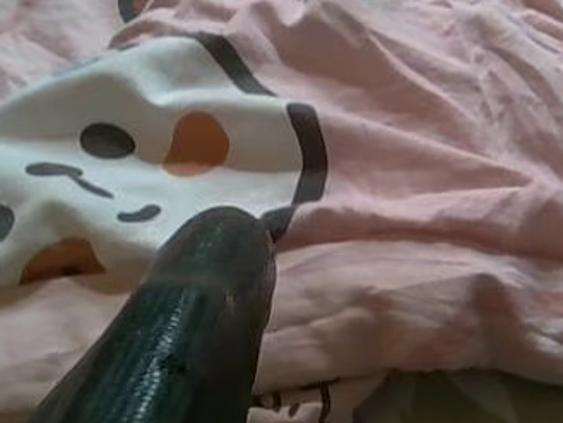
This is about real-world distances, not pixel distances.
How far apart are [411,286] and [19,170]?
5.62 inches

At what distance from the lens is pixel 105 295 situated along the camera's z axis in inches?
8.85

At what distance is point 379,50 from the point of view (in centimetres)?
26.6

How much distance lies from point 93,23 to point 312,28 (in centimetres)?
14.4

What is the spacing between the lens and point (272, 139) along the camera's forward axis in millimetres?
250

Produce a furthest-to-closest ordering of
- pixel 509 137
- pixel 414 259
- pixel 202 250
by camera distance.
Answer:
pixel 509 137 > pixel 414 259 > pixel 202 250

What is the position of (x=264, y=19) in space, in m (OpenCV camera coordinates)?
(-0.006, -0.079, 0.291)

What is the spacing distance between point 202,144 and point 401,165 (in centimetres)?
7.3

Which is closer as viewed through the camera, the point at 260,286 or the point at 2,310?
the point at 260,286

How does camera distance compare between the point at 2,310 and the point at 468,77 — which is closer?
the point at 2,310

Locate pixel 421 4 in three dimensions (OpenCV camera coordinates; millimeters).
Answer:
(59, -87, 284)

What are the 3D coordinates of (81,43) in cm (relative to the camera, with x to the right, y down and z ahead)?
(-9.8, -8.3, 36.2)

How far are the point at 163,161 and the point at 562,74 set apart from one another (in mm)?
155

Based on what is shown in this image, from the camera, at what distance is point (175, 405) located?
0.207 ft

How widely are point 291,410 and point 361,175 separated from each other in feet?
0.268

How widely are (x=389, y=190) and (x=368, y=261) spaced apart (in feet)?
0.100

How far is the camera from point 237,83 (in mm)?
273

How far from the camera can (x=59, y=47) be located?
1.186 feet

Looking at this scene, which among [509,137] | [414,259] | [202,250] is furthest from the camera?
[509,137]

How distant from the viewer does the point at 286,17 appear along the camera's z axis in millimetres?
288

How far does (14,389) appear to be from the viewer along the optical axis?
21.2 cm

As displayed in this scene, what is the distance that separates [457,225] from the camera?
216 mm
